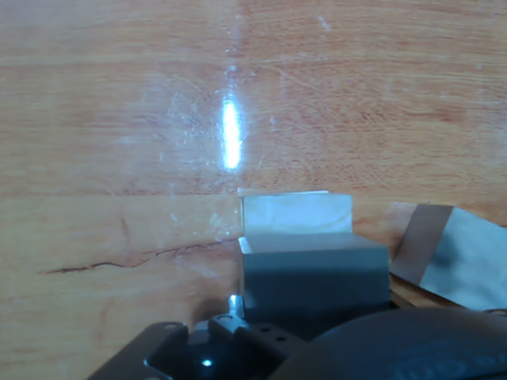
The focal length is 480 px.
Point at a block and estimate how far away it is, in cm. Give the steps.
Location: (463, 258)
Edges: (444, 298), (480, 217)
Apparent size = sqrt((480 - 444)**2 + (298 - 217)**2) = 89 px
True size ~ 5.6 cm
Depth = focal length * true size / apparent size = 480 * 5.6 / 89 = 30.2 cm
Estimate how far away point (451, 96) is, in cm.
37.0
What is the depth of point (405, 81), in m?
0.370
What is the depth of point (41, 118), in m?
0.371
